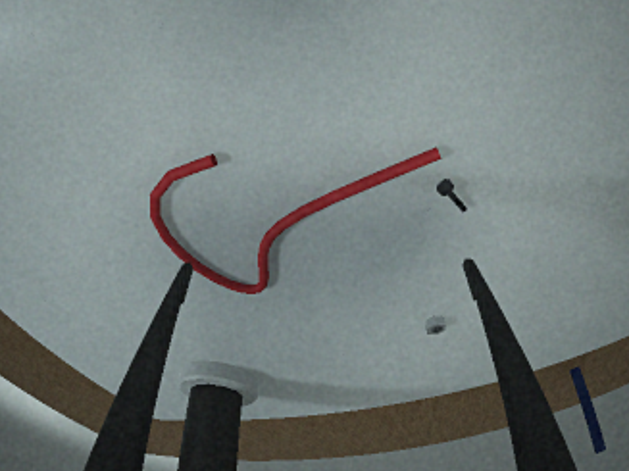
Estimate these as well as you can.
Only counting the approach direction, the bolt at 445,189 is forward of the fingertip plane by 6 centimetres.
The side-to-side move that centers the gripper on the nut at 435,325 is 9 centimetres right.
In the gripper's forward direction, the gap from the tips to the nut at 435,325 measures 6 centimetres.
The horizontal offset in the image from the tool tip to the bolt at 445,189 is 7 centimetres right.
